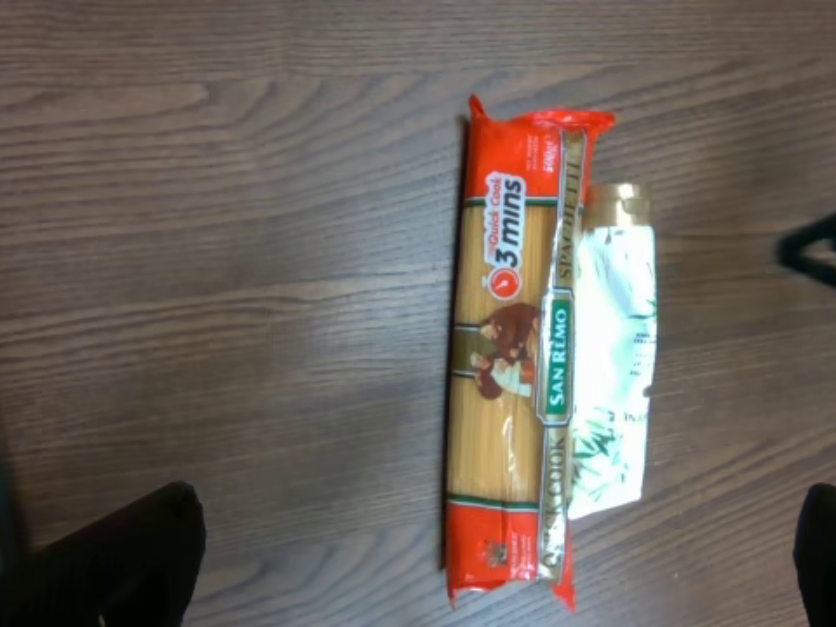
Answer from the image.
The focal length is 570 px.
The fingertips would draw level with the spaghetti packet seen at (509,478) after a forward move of 0.19 metres.
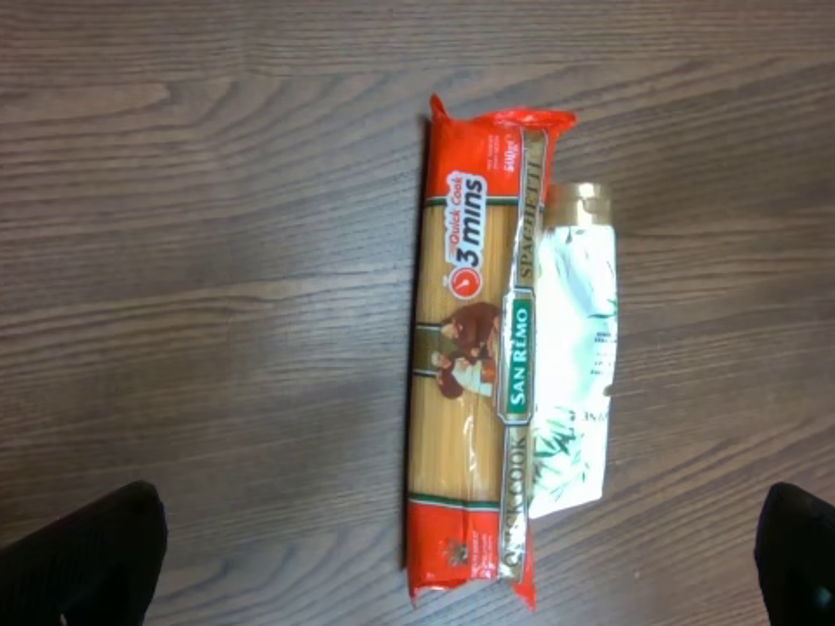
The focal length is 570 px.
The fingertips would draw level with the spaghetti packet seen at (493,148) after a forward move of 0.27 metres.
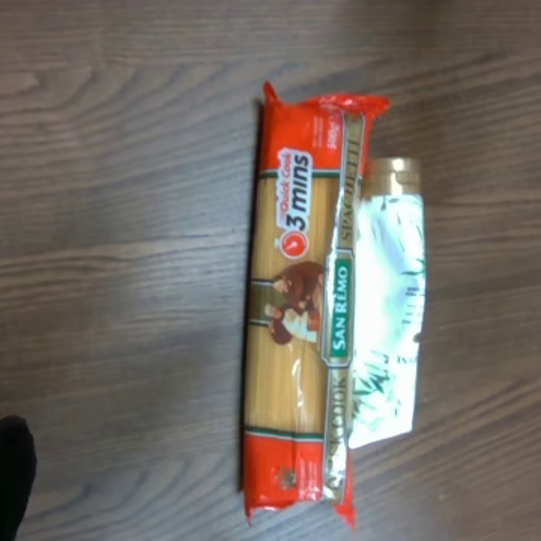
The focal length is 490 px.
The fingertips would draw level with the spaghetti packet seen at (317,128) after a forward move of 0.27 metres.
